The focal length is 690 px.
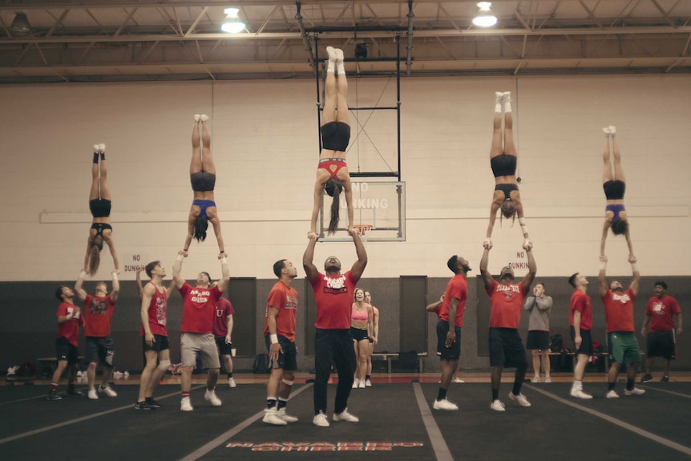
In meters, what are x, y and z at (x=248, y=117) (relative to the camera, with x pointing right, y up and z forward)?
(-2.45, 2.87, 17.52)

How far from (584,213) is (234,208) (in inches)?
340

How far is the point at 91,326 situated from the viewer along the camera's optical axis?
453 inches

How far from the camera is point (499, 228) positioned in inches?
666

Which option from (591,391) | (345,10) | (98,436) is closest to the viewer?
(98,436)

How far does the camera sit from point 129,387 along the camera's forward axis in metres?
13.2

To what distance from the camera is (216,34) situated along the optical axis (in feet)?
50.9

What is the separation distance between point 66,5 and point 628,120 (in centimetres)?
1311

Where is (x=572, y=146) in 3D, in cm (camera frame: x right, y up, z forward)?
(563, 209, 1709)

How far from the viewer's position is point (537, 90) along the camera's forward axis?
1734 cm

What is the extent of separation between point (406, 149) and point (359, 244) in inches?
390

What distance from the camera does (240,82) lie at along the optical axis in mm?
17625

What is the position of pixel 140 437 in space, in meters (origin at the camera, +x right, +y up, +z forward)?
(-2.04, -2.06, 6.87)

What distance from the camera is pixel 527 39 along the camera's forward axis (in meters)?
17.0

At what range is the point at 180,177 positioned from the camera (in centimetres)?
1741

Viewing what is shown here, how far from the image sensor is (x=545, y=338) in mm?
13695

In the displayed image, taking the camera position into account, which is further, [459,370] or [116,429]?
[459,370]

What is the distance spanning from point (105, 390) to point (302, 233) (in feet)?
22.7

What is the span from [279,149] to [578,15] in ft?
25.6

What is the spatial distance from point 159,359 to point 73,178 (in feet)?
30.8

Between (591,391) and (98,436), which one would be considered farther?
(591,391)

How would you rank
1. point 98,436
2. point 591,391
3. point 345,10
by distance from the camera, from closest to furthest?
point 98,436 < point 591,391 < point 345,10

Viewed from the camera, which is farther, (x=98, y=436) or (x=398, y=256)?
(x=398, y=256)
